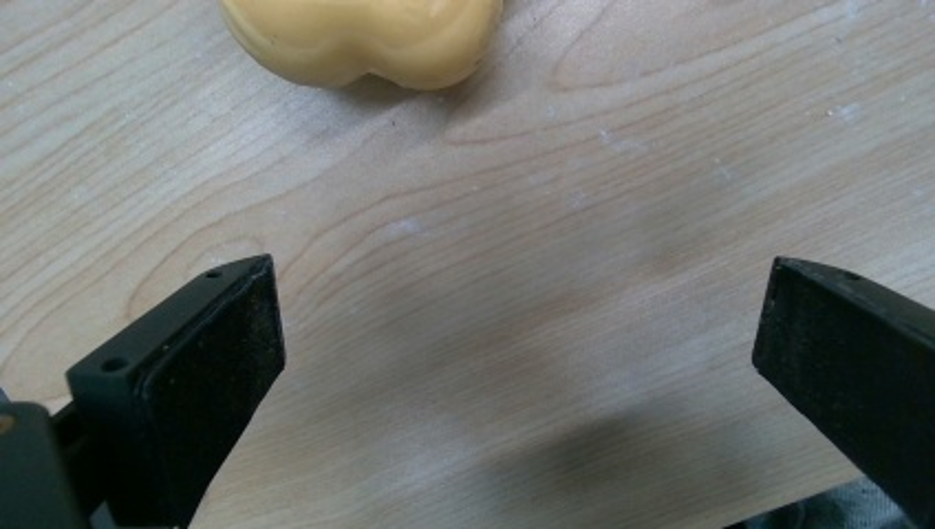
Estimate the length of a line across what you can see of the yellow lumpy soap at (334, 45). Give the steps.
Actual size: about 4.5 cm
Edges: (241, 45), (488, 45)
Apparent size = 488 - 241 = 247 px
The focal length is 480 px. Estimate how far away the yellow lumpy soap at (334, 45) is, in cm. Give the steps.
Depth = focal length * actual size / apparent size = 480 * 4.5 / 247 = 8.7 cm
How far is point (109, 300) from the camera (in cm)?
12.9
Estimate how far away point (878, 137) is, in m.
0.11
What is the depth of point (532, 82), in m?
0.11
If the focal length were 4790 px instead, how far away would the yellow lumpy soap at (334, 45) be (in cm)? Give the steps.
Depth = focal length * actual size / apparent size = 4790 * 4.5 / 247 = 87.3 cm
